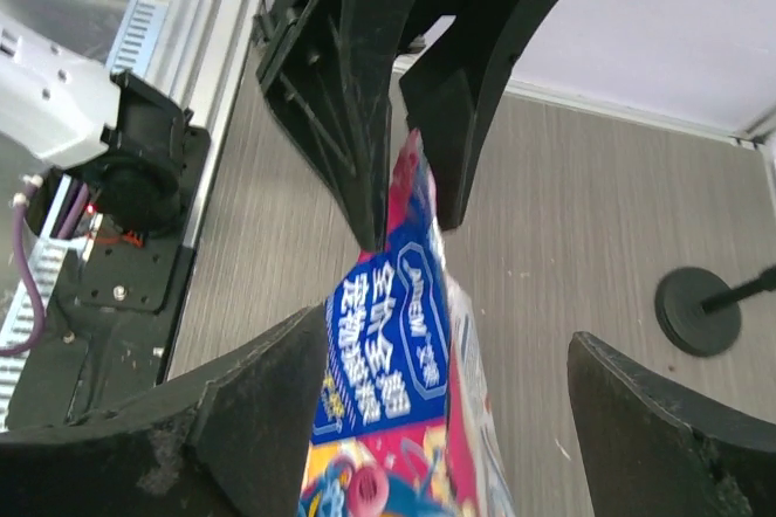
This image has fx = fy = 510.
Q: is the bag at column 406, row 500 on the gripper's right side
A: no
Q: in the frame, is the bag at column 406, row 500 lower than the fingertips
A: yes
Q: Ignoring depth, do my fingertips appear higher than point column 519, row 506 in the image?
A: yes
